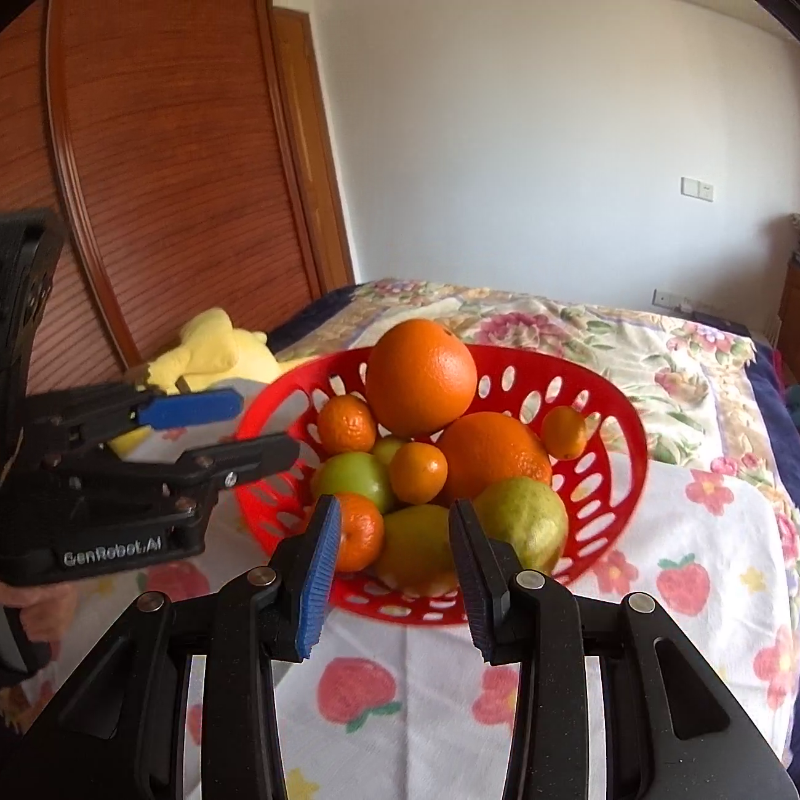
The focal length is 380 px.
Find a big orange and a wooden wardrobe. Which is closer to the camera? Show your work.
Big orange: pixel (422, 379), depth ≈ 24.6 cm
Wooden wardrobe: pixel (193, 234), depth ≈ 80.0 cm
Depths: 24.6 < 80.0
Closer to the camera: big orange
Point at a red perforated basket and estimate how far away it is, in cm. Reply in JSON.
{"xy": [525, 384], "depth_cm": 28.6}
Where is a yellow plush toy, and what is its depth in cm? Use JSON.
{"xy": [213, 351], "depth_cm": 66.0}
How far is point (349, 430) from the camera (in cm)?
25.9
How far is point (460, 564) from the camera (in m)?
0.098
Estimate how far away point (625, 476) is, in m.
0.274
